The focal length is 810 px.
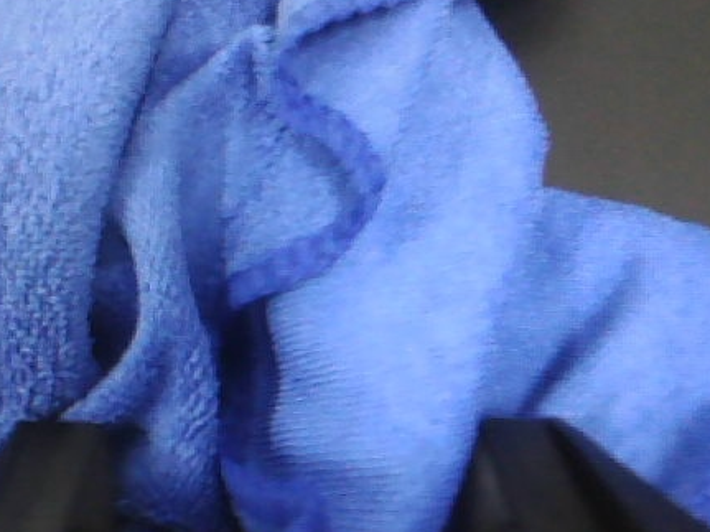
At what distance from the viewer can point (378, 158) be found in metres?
0.114

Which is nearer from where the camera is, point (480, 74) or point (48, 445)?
point (48, 445)

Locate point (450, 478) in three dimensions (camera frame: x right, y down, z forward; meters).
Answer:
(0.012, 0.027, 0.107)

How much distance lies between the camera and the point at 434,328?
4.34 inches

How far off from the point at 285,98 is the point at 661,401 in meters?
0.069

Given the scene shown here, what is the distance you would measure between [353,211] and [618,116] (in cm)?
6.8

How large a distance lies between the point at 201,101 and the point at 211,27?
0.016 m

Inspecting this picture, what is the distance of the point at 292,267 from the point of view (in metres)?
0.112

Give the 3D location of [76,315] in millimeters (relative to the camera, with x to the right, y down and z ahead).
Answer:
(-38, 7, 108)

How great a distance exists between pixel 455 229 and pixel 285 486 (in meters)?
0.042

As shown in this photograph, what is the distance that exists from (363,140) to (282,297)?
2.5 centimetres

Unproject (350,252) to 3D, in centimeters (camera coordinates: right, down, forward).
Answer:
(-0.1, -0.2, 11.3)

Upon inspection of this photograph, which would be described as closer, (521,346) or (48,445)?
(48,445)

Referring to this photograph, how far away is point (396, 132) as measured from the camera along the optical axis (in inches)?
4.61

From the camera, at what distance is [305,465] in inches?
4.19

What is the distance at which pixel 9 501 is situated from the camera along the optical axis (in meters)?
0.088

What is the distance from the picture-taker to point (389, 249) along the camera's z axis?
0.114m

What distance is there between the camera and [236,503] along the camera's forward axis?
11.0 cm

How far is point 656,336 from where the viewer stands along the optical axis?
0.124m

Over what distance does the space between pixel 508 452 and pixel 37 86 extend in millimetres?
78
